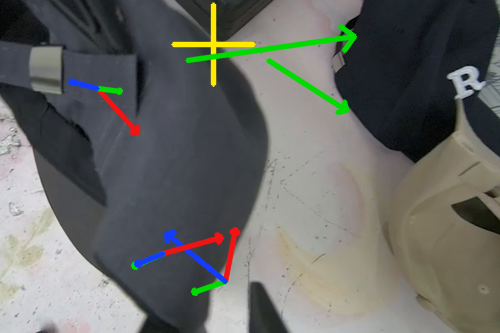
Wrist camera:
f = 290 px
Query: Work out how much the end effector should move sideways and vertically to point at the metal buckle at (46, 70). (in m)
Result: 0.056 left, then 0.062 up
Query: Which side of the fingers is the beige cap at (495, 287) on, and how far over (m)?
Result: 0.283 right
